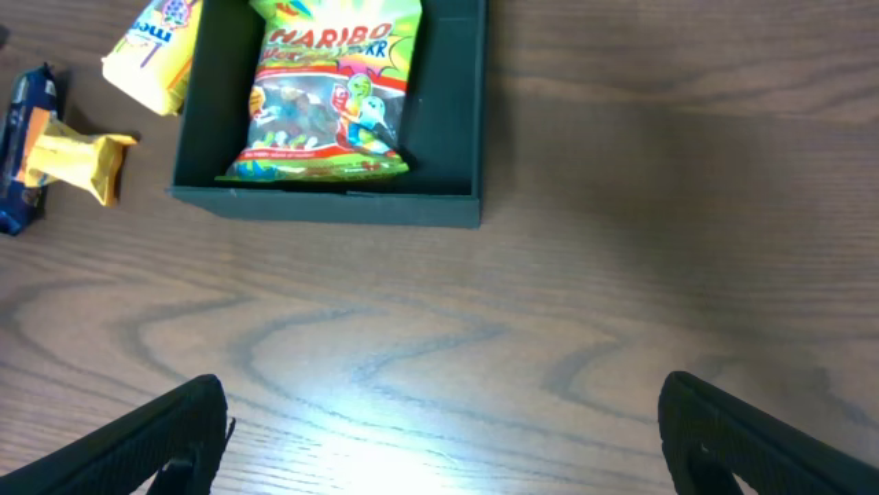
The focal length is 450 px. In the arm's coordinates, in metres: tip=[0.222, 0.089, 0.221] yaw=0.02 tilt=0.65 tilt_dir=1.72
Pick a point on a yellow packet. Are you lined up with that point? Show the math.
Yellow packet: pixel (77, 158)
Where the gripper would land, going straight down: (467, 361)
Offset right in the image ≈ -0.304 m
Offset up in the image ≈ 0.151 m
Image right, in the arm's axes = (cos(yaw), sin(yaw)) = (cos(0.02), sin(0.02)) = (1.000, 0.020)
Image up, in the arm's axes = (-sin(yaw), cos(yaw)) = (-0.020, 1.000)
Move = offset right · image right + offset up · image up = -0.304 · (1.000, 0.020) + 0.151 · (-0.020, 1.000) = (-0.307, 0.145) m
Goal = tip + move = (0.222, 0.089) + (-0.307, 0.145) = (-0.085, 0.234) m
Length of the move = √((-0.307)² + 0.145²) = 0.340 m
Lined up (within 0.02 m)? 0.340 ≥ 0.02, so no
